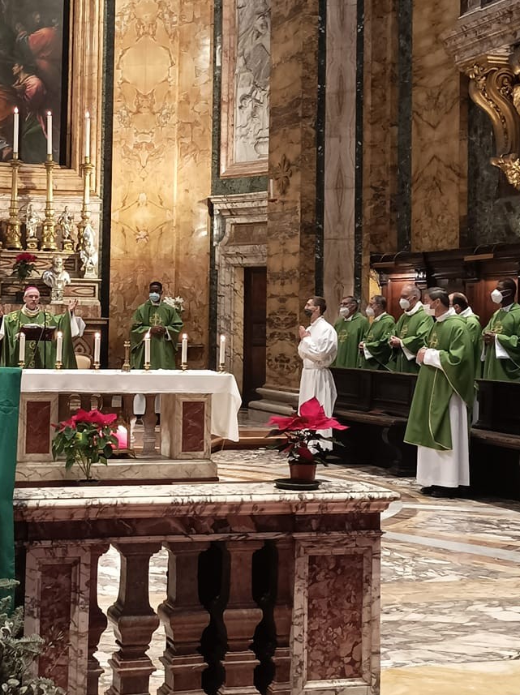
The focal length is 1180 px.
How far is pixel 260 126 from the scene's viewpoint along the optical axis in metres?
17.2

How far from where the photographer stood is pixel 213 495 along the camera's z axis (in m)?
3.83

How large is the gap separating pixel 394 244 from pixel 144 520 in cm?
1150

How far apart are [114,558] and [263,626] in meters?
3.44

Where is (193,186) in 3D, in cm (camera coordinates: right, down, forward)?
(-103, -249, 1795)

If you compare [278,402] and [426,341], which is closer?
[426,341]

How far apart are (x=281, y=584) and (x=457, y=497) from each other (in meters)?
7.05

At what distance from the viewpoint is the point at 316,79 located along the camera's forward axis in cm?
1536

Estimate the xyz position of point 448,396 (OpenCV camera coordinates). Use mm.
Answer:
(1625, 416, 10538)

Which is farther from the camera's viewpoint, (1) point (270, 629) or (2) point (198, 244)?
(2) point (198, 244)

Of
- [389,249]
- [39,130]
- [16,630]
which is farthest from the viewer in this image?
[39,130]

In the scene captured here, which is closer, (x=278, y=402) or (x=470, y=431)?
(x=470, y=431)

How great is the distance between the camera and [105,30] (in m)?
17.8

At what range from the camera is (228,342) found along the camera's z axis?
1682 cm

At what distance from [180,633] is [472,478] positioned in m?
7.63

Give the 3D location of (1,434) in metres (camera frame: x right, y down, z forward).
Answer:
(-0.79, 0.26, 3.55)

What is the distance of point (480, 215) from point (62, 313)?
15.9ft

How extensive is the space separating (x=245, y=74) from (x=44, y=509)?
14.6m

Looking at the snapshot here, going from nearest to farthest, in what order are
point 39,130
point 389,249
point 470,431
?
point 470,431, point 389,249, point 39,130

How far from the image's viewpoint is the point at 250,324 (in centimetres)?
1760

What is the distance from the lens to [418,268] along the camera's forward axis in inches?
557

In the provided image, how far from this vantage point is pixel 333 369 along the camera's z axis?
13438 mm

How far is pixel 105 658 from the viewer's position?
5007 millimetres
